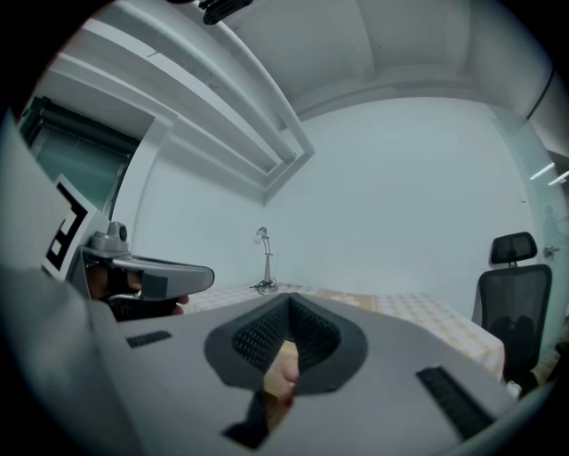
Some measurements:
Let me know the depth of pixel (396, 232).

approximately 694 mm

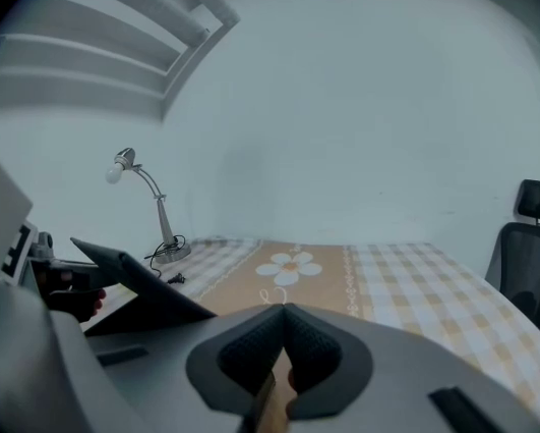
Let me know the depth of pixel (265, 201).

approximately 586 mm

